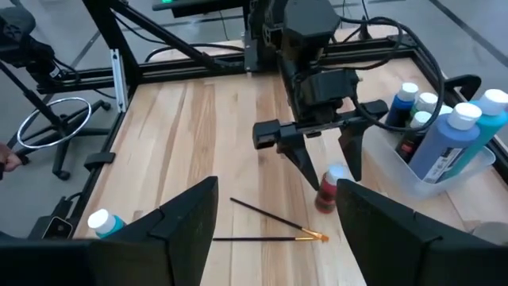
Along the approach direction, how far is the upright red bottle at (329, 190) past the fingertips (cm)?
22.7

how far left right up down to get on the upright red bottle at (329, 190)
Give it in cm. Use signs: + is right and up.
[+9.8, -13.6]

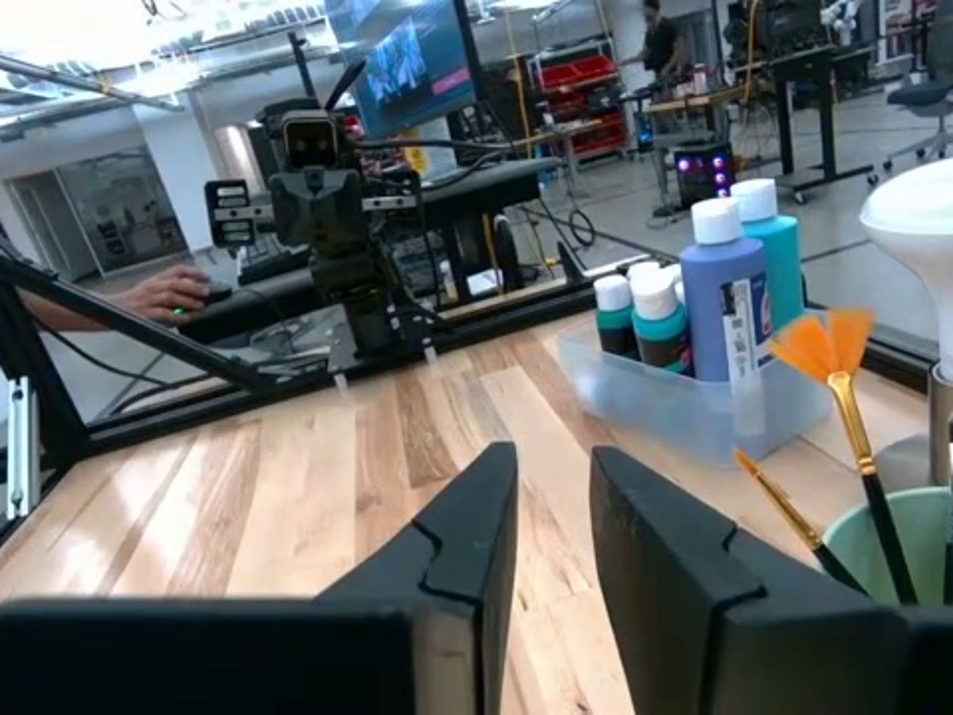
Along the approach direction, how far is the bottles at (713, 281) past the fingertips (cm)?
27.9

